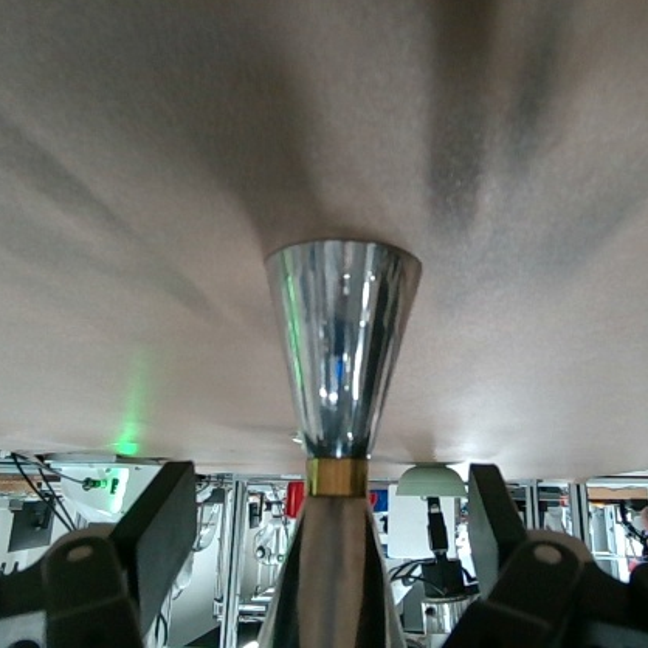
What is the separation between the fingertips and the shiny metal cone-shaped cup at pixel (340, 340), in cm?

The gap is 5.5 cm.

